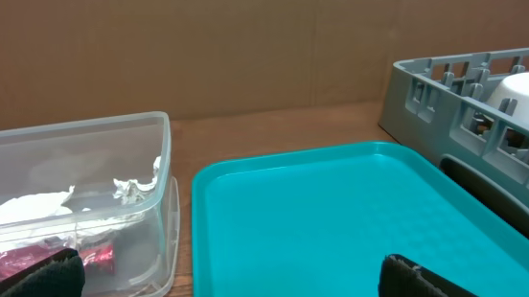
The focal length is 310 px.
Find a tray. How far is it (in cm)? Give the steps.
Position in the image: (337, 233)
Edges: (192, 234), (519, 234)
Span in the image = 519 - 192 = 327 px
Actual span ~ 30.9 cm
Distance from the camera = focal length * actual span / span in the image = 310 * 30.9 / 327 = 29.3 cm
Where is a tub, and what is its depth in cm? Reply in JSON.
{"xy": [69, 203], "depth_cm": 38.4}
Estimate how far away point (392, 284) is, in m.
0.089
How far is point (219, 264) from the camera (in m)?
0.300
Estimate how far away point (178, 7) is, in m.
0.519
